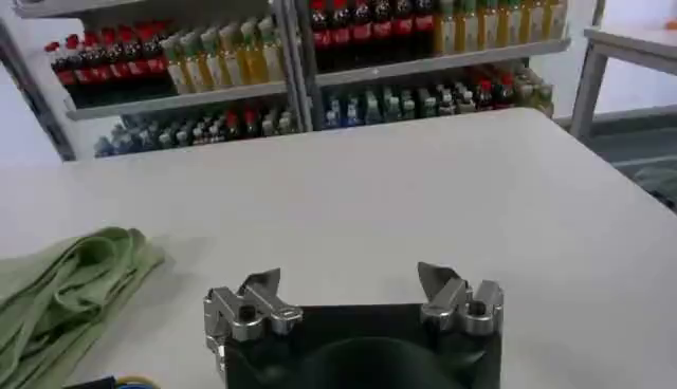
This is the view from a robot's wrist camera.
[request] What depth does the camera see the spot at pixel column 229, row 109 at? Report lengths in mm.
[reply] 1468 mm.
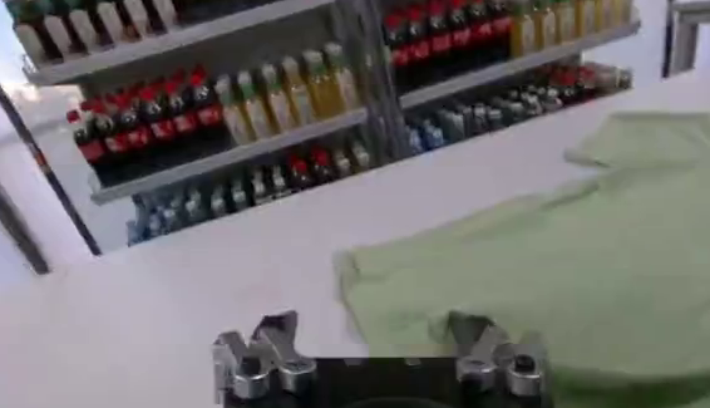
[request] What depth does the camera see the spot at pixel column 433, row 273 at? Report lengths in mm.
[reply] 392 mm.
